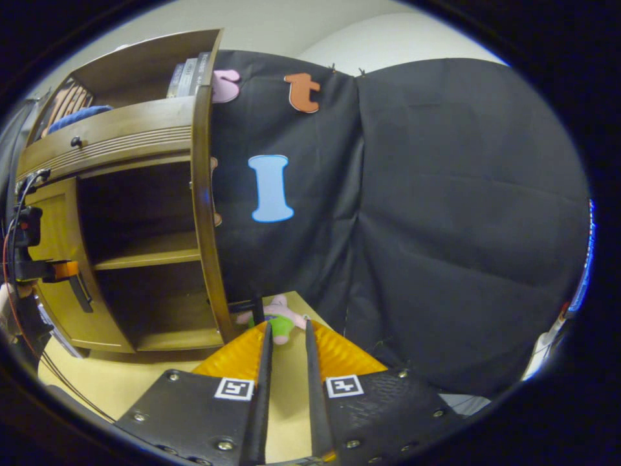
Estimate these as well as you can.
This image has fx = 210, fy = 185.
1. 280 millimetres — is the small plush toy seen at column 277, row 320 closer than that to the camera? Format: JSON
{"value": false}
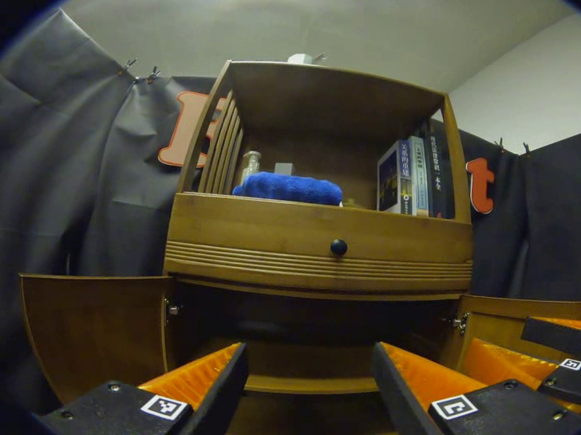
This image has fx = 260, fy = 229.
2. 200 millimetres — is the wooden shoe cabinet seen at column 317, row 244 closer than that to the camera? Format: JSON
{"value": false}
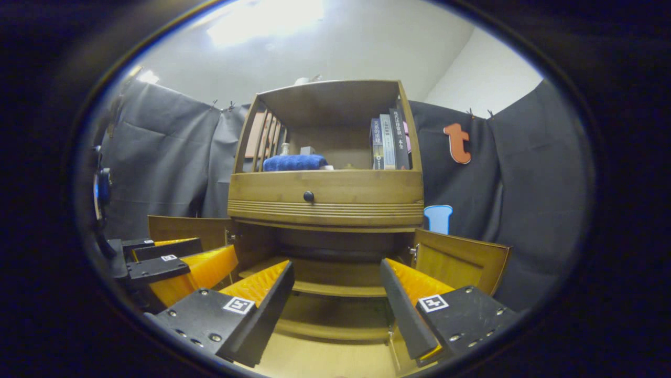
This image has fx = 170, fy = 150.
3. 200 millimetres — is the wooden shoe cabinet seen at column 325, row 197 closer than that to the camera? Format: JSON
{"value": false}
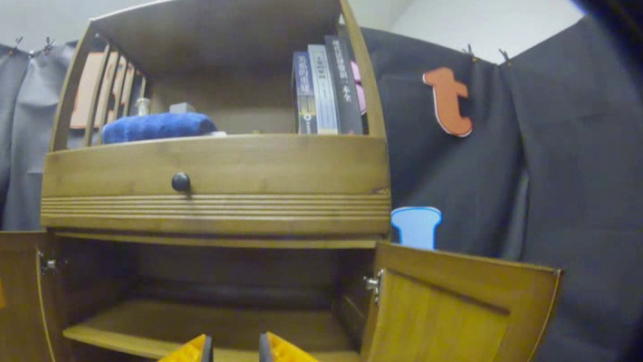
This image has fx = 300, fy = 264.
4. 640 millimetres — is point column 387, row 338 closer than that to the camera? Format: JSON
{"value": true}
